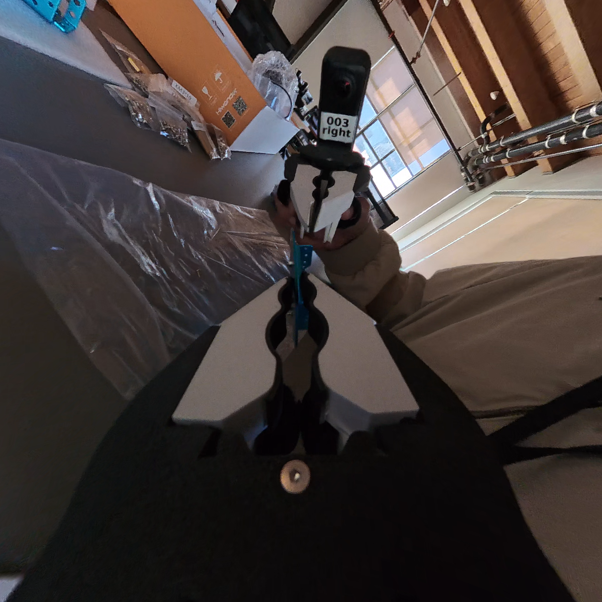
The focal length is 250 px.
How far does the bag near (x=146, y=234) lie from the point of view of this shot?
0.6 feet

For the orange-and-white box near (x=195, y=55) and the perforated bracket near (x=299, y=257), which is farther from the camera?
The orange-and-white box

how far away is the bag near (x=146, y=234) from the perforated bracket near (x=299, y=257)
0.4 feet

